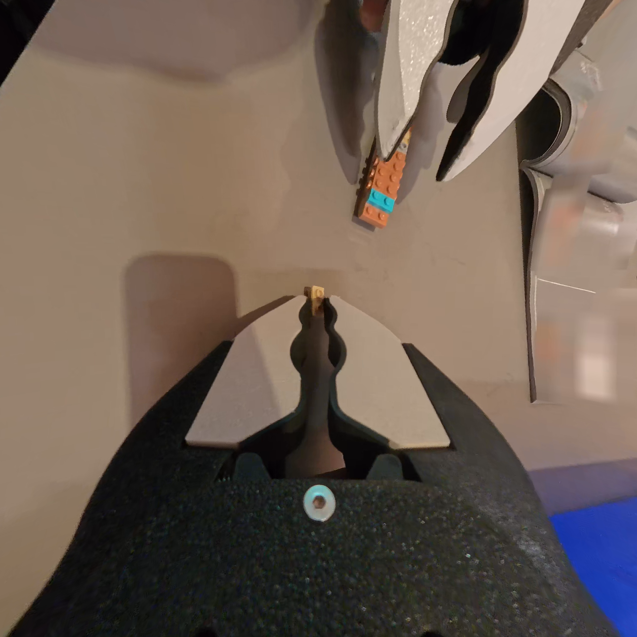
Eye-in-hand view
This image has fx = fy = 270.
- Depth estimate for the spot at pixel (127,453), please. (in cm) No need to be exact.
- about 6cm
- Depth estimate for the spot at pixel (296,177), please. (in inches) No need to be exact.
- about 6in
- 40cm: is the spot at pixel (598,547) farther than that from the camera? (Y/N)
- N
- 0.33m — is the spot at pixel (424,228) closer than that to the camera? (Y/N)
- Y
